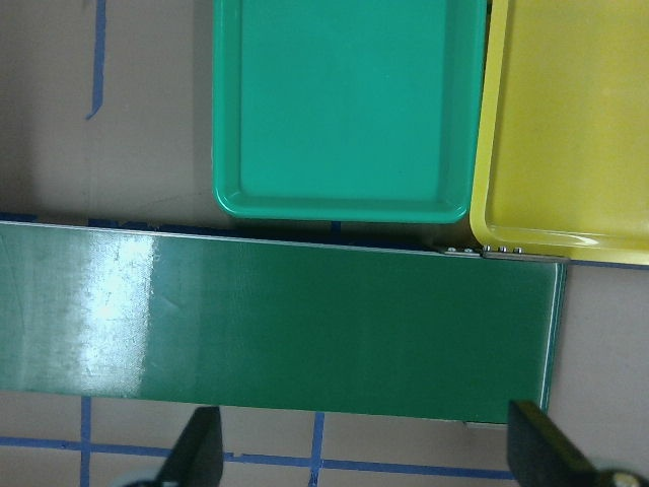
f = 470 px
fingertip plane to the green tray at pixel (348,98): 325 mm
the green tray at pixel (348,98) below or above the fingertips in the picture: above
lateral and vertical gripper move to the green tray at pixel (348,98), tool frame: right by 8 mm and up by 165 mm
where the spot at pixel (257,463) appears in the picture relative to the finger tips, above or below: below
